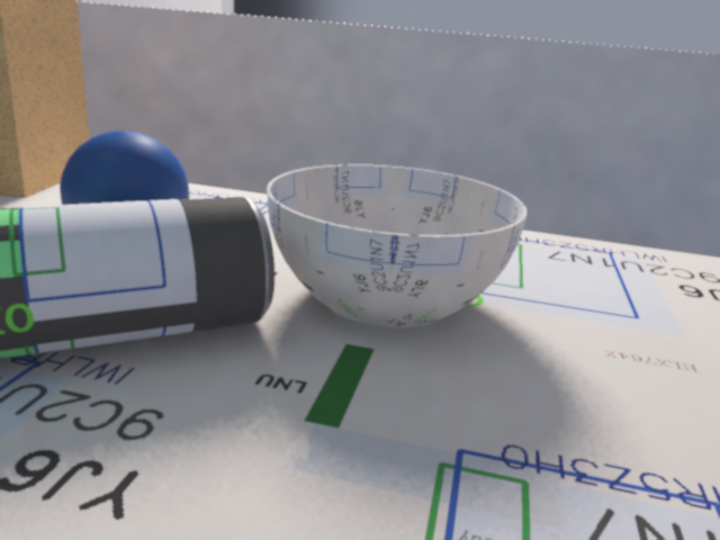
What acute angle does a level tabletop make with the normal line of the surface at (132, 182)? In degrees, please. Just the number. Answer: 25
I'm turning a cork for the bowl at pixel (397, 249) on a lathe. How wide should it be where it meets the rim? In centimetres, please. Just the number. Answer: 11
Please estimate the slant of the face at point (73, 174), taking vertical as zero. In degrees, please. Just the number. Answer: 27
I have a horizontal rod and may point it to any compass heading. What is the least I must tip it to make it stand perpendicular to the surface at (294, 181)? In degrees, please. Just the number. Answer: 3
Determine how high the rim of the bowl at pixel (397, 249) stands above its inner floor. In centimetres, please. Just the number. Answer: 5
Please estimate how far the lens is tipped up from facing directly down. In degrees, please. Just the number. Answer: 68
